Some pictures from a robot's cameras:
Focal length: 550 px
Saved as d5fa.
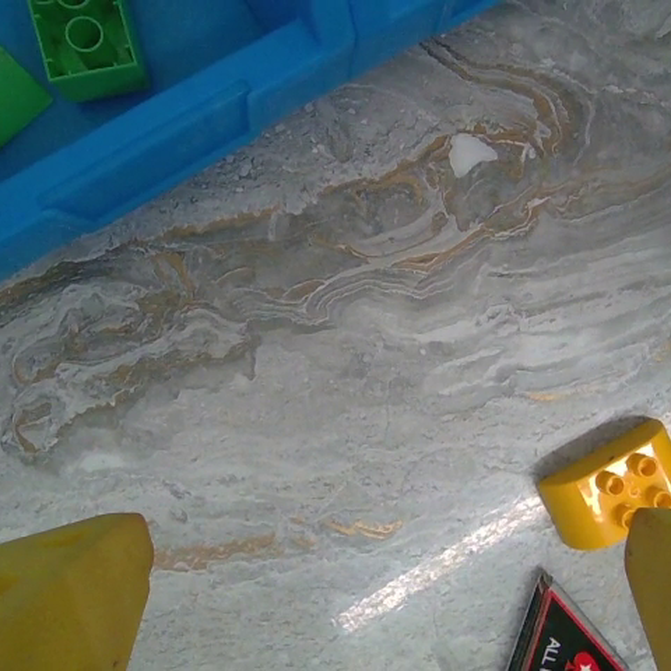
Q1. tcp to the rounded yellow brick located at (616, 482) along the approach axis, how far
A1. About 11.0 centimeters.

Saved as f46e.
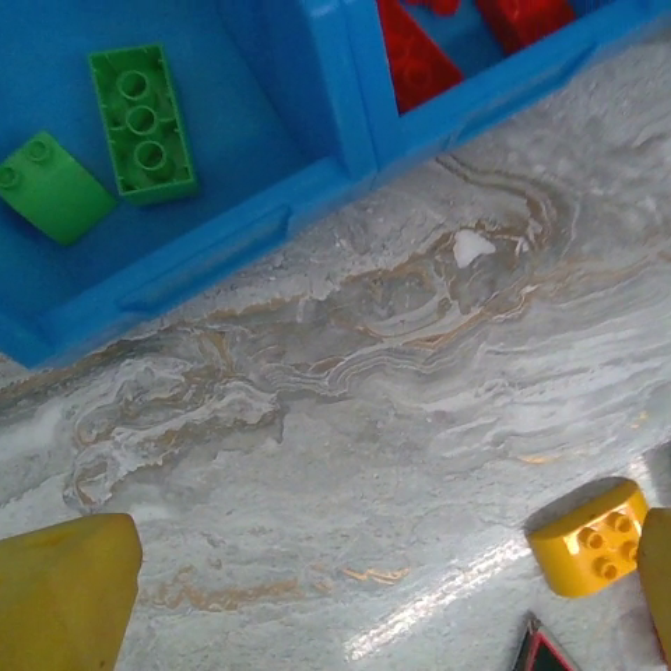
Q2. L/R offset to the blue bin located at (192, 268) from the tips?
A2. Left 7.6 centimeters.

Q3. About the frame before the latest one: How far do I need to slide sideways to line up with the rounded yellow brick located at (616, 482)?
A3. Right 9.6 centimeters.

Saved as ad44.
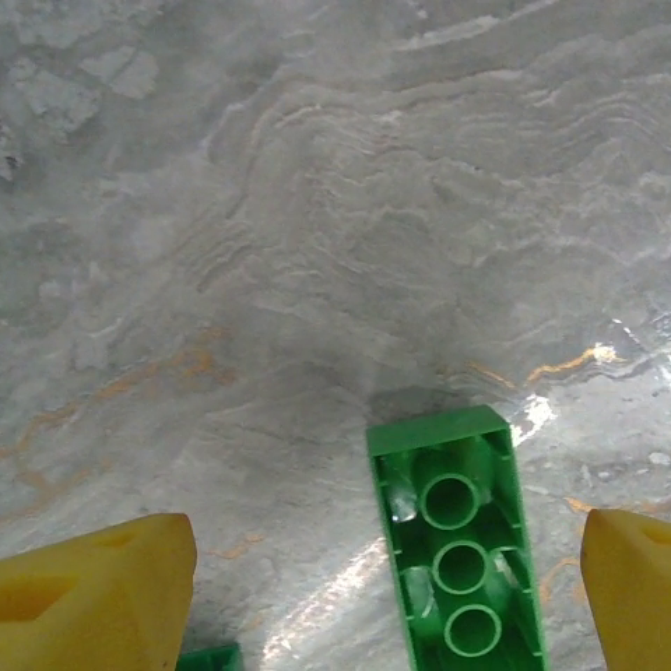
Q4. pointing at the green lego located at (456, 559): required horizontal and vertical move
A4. Right 1.7 centimeters; down 3.1 centimeters.

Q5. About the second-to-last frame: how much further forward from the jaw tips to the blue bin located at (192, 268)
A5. About 13.5 centimeters.

